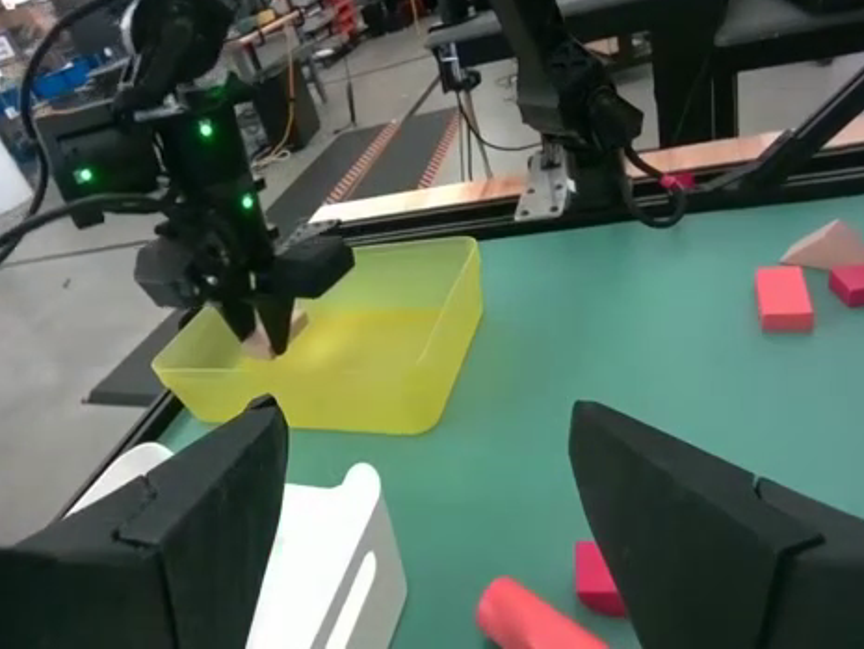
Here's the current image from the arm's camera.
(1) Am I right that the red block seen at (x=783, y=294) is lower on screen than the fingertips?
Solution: no
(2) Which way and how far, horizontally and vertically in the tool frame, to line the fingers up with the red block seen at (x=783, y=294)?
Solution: right: 0.281m, then down: 0.074m
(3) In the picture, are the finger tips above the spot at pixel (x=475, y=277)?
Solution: no
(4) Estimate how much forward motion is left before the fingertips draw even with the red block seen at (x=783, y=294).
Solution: approximately 0.313m
